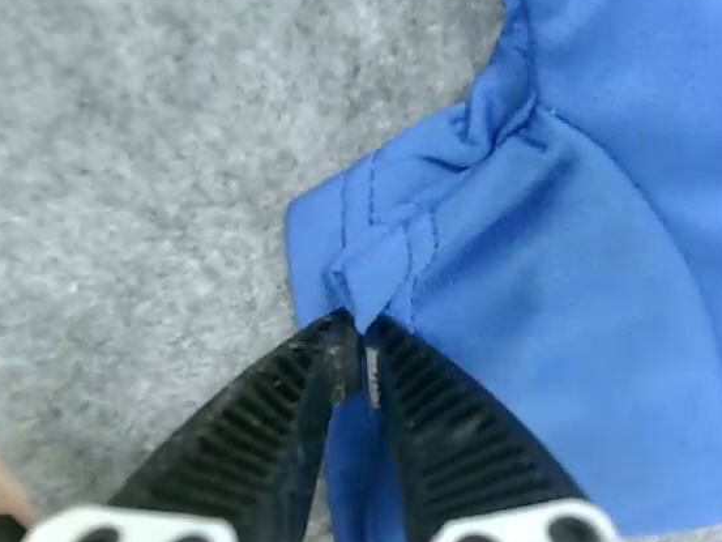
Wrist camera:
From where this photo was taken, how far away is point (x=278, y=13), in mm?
98 mm
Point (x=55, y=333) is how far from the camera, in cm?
11.4 cm
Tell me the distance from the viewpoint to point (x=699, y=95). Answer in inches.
4.5 in
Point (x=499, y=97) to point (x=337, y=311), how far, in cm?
5.2 cm
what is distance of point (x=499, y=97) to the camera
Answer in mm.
110 mm
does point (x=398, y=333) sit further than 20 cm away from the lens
no
